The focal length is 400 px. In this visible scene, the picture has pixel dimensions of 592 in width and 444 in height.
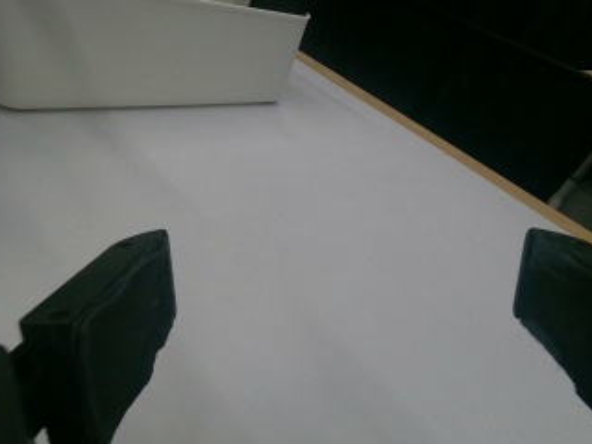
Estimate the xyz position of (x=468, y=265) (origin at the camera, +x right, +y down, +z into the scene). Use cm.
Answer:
(13.5, 3.4, 30.8)

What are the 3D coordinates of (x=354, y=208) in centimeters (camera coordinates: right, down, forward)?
(4.8, -1.1, 32.6)

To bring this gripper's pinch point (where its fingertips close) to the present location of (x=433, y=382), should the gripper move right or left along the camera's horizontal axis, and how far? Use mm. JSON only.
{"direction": "right", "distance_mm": 61}

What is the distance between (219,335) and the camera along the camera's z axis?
199 millimetres

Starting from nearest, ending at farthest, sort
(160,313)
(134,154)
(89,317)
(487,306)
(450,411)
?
(89,317)
(160,313)
(450,411)
(487,306)
(134,154)

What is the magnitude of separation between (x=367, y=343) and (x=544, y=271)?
0.151 m

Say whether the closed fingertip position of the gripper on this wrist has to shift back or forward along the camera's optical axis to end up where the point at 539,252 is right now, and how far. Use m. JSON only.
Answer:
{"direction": "back", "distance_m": 0.029}

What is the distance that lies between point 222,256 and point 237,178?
3.44 inches

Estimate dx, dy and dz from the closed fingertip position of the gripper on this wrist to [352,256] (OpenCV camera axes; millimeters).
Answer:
(26, 17, 165)

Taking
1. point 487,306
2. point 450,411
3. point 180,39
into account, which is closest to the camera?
point 450,411

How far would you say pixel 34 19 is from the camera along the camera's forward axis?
26.4 centimetres

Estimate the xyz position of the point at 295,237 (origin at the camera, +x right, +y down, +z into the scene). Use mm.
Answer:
(0, 11, 275)

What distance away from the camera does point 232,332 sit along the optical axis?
203 millimetres

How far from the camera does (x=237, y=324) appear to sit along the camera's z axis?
0.207 metres

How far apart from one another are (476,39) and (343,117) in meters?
0.849

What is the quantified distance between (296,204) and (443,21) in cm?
112.5

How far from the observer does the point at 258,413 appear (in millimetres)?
175

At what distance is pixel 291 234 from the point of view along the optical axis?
277mm

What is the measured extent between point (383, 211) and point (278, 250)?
0.116 meters

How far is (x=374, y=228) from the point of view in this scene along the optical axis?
0.312m

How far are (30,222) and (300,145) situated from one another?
0.235 m

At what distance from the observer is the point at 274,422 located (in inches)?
6.83

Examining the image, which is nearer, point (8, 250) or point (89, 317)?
point (89, 317)

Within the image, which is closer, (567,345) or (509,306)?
(567,345)

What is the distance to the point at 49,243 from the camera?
0.702ft

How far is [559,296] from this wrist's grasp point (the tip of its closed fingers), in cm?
5.3

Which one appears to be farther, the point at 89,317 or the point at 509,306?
the point at 509,306
